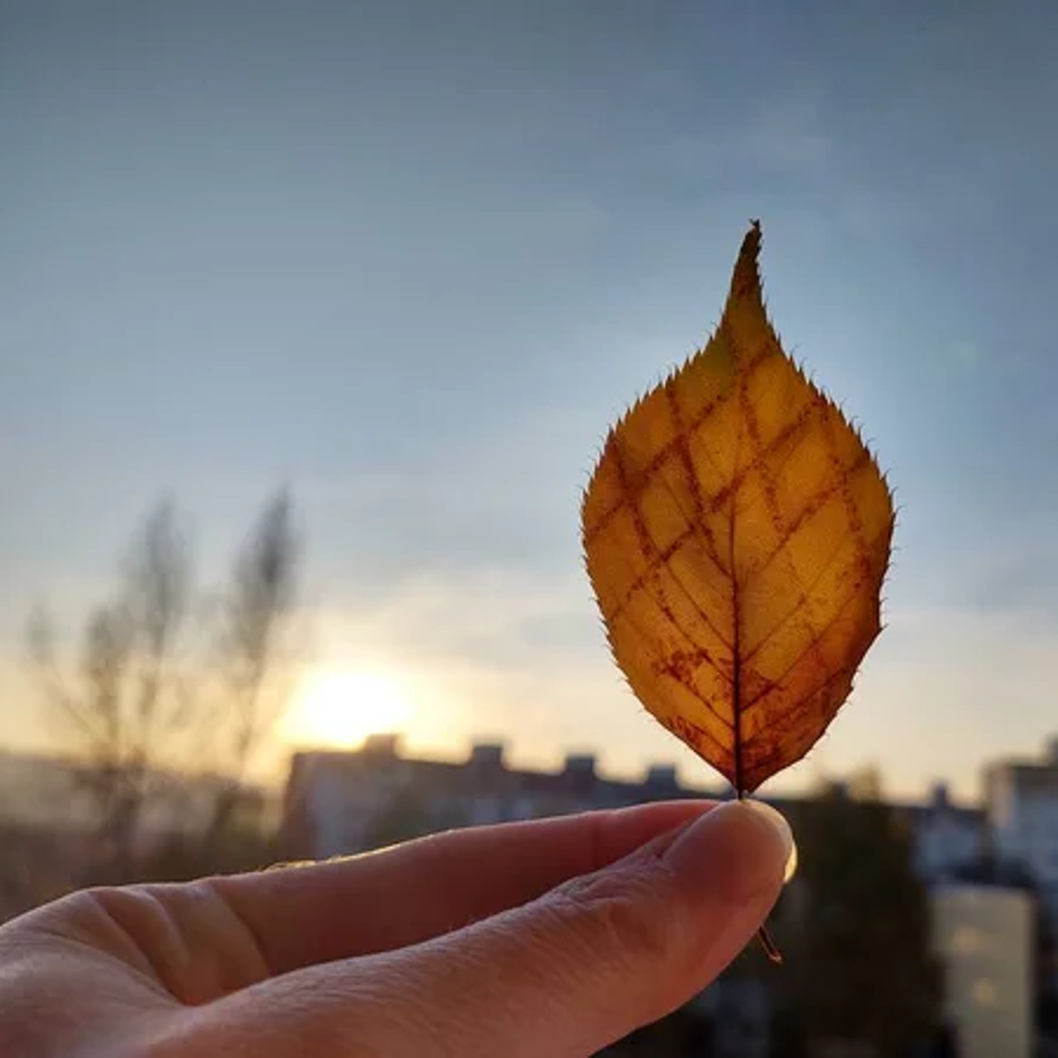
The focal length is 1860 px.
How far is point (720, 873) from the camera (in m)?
0.27
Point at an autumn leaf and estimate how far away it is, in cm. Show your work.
Position in the image: (737, 546)
Endpoints: (746, 236), (746, 791)
Apparent span = 791 − 236 = 555 px
Physical span ≈ 8.0 cm
Depth = focal length × physical span / apparent span = 1860 × 8.0 / 555 = 26.8 cm
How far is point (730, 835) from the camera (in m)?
0.27
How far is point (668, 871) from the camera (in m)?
0.27
